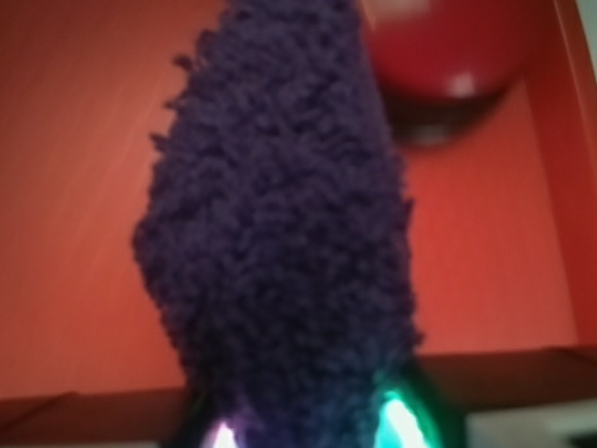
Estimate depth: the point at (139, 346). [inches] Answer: I'd say 5 in.
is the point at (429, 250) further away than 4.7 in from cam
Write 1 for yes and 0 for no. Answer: 1
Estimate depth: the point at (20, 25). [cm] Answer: About 12 cm from the camera.
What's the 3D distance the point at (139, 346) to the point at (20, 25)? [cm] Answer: It comes to 10 cm.
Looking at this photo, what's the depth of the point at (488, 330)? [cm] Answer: Estimated at 16 cm.
